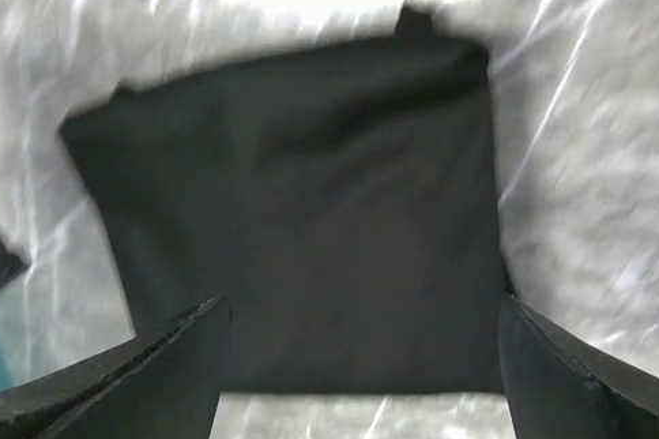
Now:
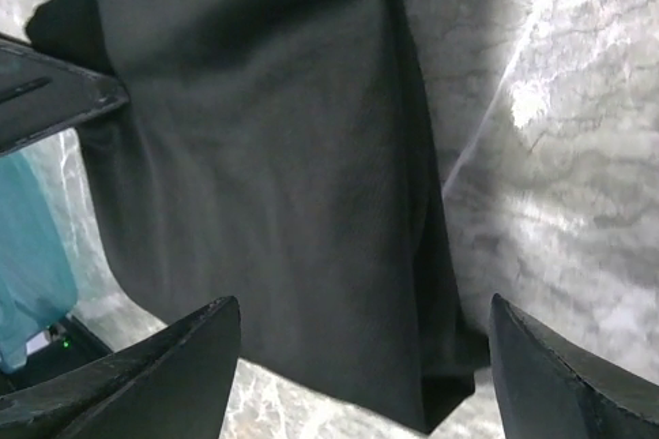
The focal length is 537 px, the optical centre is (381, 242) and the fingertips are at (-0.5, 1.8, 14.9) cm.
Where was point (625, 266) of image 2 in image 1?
[625, 244]
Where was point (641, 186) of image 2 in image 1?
[629, 193]
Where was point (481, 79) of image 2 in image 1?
[519, 140]
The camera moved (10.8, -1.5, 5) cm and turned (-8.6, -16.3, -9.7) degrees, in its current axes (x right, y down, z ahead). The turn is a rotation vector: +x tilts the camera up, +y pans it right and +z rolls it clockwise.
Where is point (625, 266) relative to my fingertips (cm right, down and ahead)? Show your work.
In image 1: (625, 244)
Lens distortion: small
Corrected for the turn = (625, 244) rotated by (8.6, 16.3, 9.7) degrees = (848, 220)
Parallax in x = 848 - 625 = 223 px
Pixels from centre = 848 - 381 = 467 px
Depth = (focal length × move right - pixels from centre × move ahead) / parallax = (537 × 10.8 - 467 × 5) / 223 = (5799.6 - 2335) / 223 = 3464.6 / 223 = 15.5 cm
Right of the camera = (x - centre x) × depth / focal length = (625 - 381) × 15.5 / 537 = 7.0 cm
Down from the camera = (y - centre y) × depth / focal length = (266 - 242) × 15.5 / 537 = 0.7 cm
Offset = (right, down, depth) - fingertips = (7.0, 0.7, 15.5) - (-0.5, 1.8, 14.9) = (7.5, -1.1, 0.6) cm
Is that point where the fingertips would close? no
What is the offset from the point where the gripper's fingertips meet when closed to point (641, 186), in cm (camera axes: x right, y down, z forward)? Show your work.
In image 1: (629, 193)
Lens distortion: small
Corrected for the turn = (629, 193) rotated by (8.6, 16.3, 9.7) degrees = (872, 159)
Parallax in x = 872 - 641 = 231 px
Pixels from centre = 872 - 381 = 491 px
Depth = (focal length × move right - pixels from centre × move ahead) / parallax = (537 × 10.8 - 491 × 5) / 231 = (5799.6 - 2455) / 231 = 3344.6 / 231 = 14.5 cm
Right of the camera = (x - centre x) × depth / focal length = (641 - 381) × 14.5 / 537 = 7.0 cm
Down from the camera = (y - centre y) × depth / focal length = (186 - 242) × 14.5 / 537 = -1.5 cm
Offset = (right, down, depth) - fingertips = (7.0, -1.5, 14.5) - (-0.5, 1.8, 14.9) = (7.5, -3.3, -0.4) cm
Is that point where the fingertips would close? no
